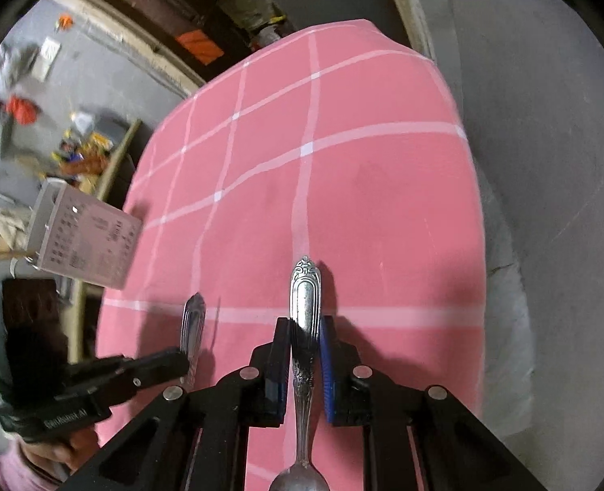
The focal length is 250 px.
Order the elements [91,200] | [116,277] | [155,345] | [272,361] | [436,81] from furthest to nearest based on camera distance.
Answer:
[116,277] > [91,200] > [155,345] > [436,81] > [272,361]

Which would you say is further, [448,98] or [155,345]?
[155,345]

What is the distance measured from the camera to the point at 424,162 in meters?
0.115

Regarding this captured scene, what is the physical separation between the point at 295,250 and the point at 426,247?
0.227 feet

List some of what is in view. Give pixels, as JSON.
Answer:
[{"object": "white perforated box", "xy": [84, 239]}]

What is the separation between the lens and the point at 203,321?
0.163 metres

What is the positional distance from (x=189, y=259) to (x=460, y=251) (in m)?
0.197

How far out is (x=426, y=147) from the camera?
117mm

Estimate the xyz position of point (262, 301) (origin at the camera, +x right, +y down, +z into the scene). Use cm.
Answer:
(-2.3, 3.2, 14.1)

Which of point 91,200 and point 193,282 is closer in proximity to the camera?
point 193,282

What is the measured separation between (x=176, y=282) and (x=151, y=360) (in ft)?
0.285

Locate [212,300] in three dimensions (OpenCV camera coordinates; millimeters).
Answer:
(-64, 39, 168)

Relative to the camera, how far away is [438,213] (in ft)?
0.346

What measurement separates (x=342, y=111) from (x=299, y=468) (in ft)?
0.722

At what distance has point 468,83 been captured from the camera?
1.806 ft

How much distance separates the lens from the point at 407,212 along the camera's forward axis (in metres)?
0.113

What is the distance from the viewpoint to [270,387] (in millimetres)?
72

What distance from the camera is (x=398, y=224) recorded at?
0.114 m
